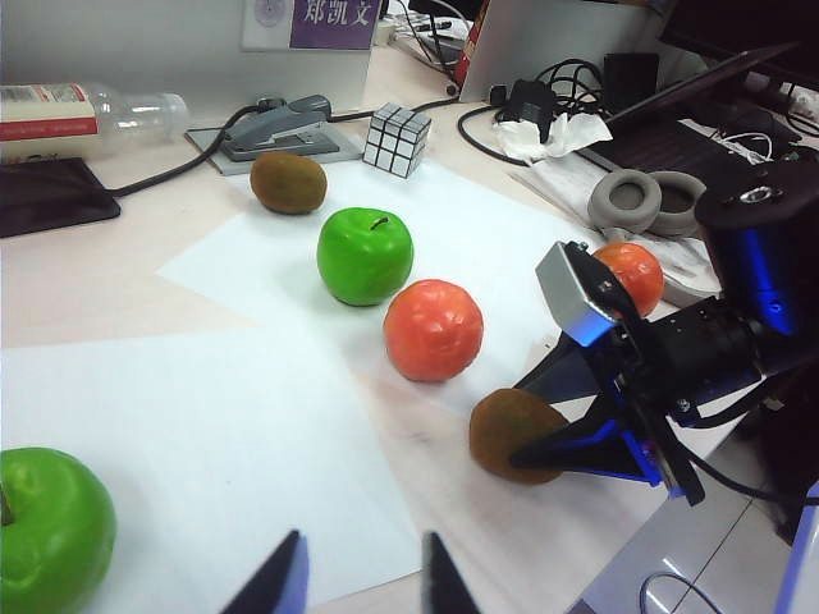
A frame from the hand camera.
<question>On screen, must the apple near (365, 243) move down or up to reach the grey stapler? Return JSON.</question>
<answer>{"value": "up"}</answer>
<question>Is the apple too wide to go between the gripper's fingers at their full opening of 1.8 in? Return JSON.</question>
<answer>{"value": true}</answer>
